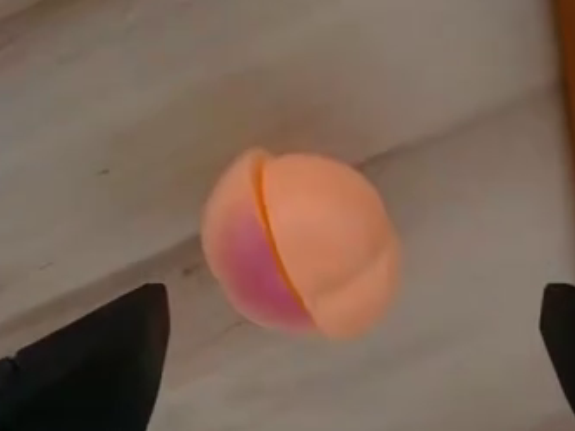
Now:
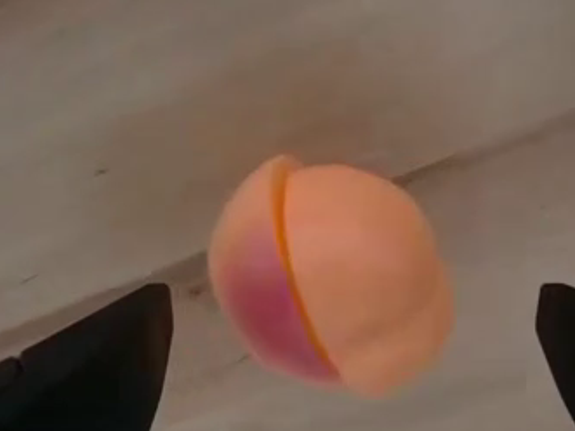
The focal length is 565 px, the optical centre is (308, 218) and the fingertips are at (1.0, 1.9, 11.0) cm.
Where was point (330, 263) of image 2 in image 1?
[303, 231]
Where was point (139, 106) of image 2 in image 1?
[135, 115]
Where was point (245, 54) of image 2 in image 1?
[222, 69]
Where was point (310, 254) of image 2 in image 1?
[288, 226]
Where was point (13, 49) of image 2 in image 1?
[27, 72]
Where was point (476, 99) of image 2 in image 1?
[412, 98]
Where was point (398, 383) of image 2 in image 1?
[363, 327]
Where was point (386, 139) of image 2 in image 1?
[339, 134]
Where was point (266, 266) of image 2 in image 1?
[252, 237]
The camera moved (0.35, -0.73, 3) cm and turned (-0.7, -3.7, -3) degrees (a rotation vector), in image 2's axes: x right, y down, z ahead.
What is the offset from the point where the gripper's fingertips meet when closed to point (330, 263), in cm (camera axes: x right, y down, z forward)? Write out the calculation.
In image 1: (303, 231)
Lens distortion: small
Corrected for the turn = (303, 231) rotated by (0.7, 3.7, 3) degrees = (339, 225)
Shift in y = 225 − 263 = -38 px
Pixels from centre = 225 − 218 = 7 px
Depth = (focal length × move down − pixels from centre × move ahead) ÷ shift = (565 × (-0.73) − 7 × 3) ÷ (-38) = (-412.45 − 21) ÷ (-38) = -433.45 ÷ (-38) = 11.4 cm
Right of the camera = (x − centre x) × depth ÷ focal length = (330 − 308) × 11.4 ÷ 565 = 0.4 cm
Down from the camera = (y − centre y) × depth ÷ focal length = (263 − 218) × 11.4 ÷ 565 = 0.9 cm
From the fingertips = (right, down, depth) − fingertips = (0.4, 0.9, 11.4) − (1.0, 1.9, 11.0) = (-0.6, -1.0, 0.4) cm
Would the fingertips close on that exact spot? maybe
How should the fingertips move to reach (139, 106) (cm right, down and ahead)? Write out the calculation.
In image 1: (135, 115)
Lens distortion: small
Corrected for the turn = (135, 115) rotated by (0.7, 3.7, 3) degrees = (179, 102)
Shift in x = 179 − 139 = 40 px
Pixels from centre = 179 − 308 = -129 px
Depth = (focal length × move right − pixels from centre × move ahead) ÷ shift = (565 × 0.35 − (-129) × 3) ÷ 40 = (197.75 − (-387)) ÷ 40 = 584.75 ÷ 40 = 14.6 cm
Right of the camera = (x − centre x) × depth ÷ focal length = (139 − 308) × 14.6 ÷ 565 = -4.4 cm
Down from the camera = (y − centre y) × depth ÷ focal length = (106 − 218) × 14.6 ÷ 565 = -2.9 cm
From the fingertips = (right, down, depth) − fingertips = (-4.4, -2.9, 14.6) − (1.0, 1.9, 11.0) = (-5.4, -4.8, 3.6) cm
Would the fingertips close on that exact spot? no
